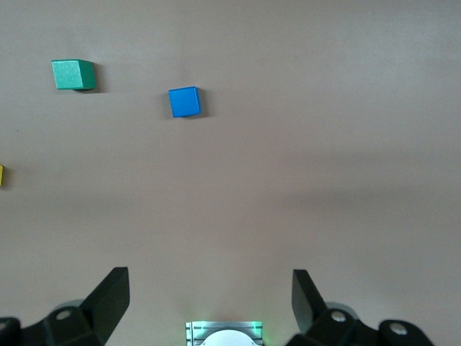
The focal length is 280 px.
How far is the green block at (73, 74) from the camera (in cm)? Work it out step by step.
Real span ≈ 5.1 cm
Edges: (73, 59), (74, 89)
Apparent span = √((74 - 73)² + (89 - 59)²) = 30 px
Depth = focal length · real span / apparent span = 280 · 5.1 / 30 = 47.6 cm
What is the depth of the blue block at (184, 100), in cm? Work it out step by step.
Real span ≈ 5.1 cm
Edges: (182, 88), (187, 116)
Apparent span = √((187 - 182)² + (116 - 88)²) = 28 px
Depth = focal length · real span / apparent span = 280 · 5.1 / 28 = 51.0 cm
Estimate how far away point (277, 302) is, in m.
0.691
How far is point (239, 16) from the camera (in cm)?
51.2
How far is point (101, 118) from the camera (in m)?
0.560
